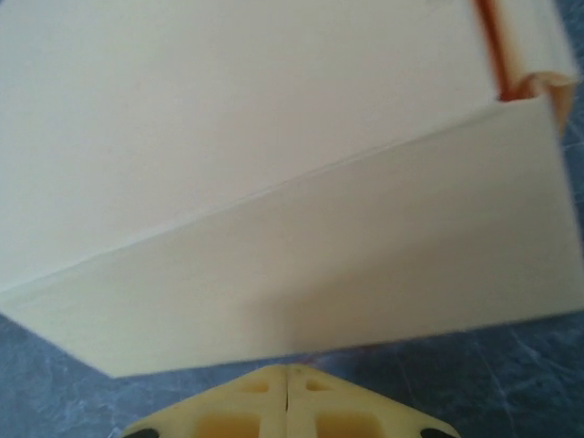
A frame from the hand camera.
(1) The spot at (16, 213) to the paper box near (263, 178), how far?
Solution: About 78 mm.
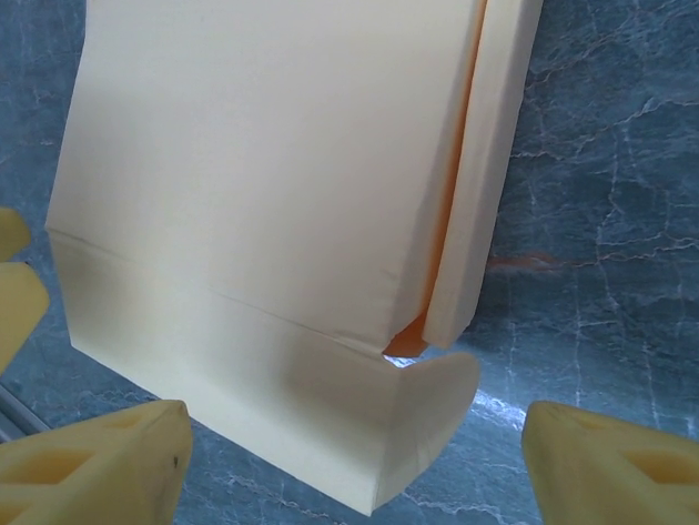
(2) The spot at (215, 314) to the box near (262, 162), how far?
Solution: About 43 mm.
